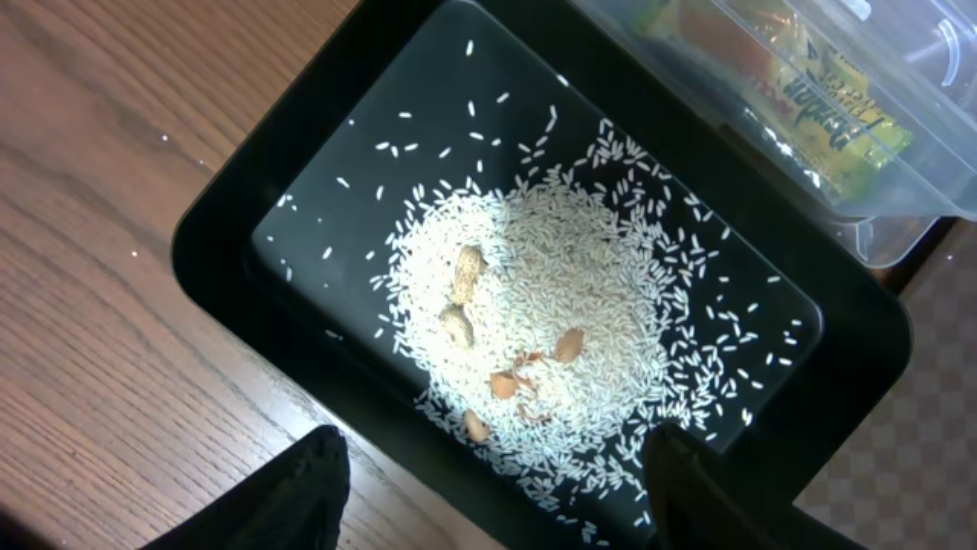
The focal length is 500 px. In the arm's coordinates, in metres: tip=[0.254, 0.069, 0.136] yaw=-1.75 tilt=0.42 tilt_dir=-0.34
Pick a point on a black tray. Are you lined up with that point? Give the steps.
Black tray: pixel (307, 150)
Spot straight below the gripper: (469, 334)
Error right in the picture ~ -0.074 m
Error up in the picture ~ 0.085 m
Picture right, in the arm's axes = (cos(yaw), sin(yaw)) = (cos(-1.75), sin(-1.75)) = (-0.178, -0.984)
Picture up, in the arm's axes = (-sin(yaw), cos(yaw)) = (0.984, -0.178)
Move = error right * picture right + error up * picture up = -0.074 * (-0.178, -0.984) + 0.085 * (0.984, -0.178) = (0.097, 0.058) m
Goal = tip + move = (0.254, 0.069) + (0.097, 0.058) = (0.351, 0.127) m
Length of the move = sqrt(0.097**2 + 0.058**2) = 0.113 m
Lined up (within 0.02 m)? 0.113 >= 0.02, so no
